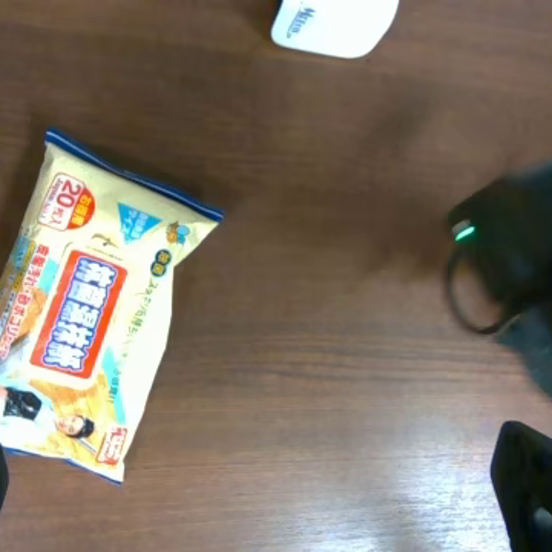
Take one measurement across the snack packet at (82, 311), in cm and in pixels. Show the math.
Real size ≈ 20.9 cm
Opposite edges: (27, 451), (136, 176)
Size in the image = √((136 - 27)² + (451 - 176)²) = 296 px
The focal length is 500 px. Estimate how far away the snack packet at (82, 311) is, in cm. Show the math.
Depth = focal length · real size / size in the image = 500 · 20.9 / 296 = 35.3 cm
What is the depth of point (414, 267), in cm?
44.8
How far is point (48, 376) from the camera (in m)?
0.343
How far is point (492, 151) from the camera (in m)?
0.472
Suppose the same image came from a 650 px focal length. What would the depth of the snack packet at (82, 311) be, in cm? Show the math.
Depth = focal length · real size / size in the image = 650 · 20.9 / 296 = 45.9 cm
